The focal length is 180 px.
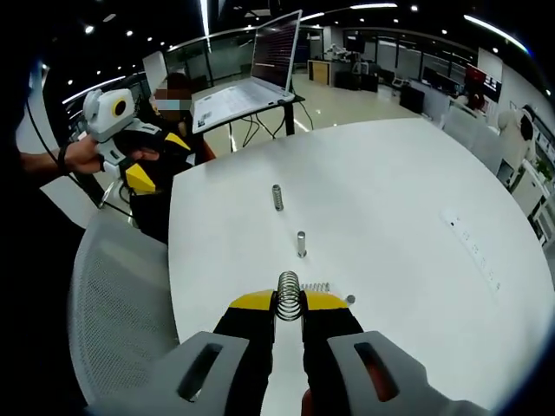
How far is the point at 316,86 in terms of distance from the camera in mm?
4004

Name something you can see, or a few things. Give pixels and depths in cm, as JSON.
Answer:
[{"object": "held spring", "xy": [288, 305], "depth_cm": 10.6}]

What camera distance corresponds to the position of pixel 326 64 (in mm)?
3489

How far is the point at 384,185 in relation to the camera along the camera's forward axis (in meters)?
0.377

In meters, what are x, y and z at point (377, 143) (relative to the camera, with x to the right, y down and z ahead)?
(0.295, -0.219, 0.503)

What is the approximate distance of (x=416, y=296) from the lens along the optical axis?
0.216 metres

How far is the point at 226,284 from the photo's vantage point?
0.264m

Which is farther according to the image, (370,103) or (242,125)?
(370,103)

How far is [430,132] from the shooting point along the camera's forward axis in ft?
1.942

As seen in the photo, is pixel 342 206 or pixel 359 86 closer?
pixel 342 206

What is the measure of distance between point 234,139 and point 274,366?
249.7cm

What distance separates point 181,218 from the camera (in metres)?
0.362

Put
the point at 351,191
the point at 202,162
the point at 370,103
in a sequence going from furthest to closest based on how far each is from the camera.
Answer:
the point at 370,103 > the point at 202,162 > the point at 351,191

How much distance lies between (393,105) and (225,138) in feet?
11.935

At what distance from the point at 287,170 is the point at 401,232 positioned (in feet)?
0.950

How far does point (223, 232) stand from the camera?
33.0 centimetres

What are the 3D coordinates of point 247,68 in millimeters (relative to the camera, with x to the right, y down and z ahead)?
(-1104, -4224, 4112)

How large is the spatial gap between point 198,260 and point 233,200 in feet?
0.490
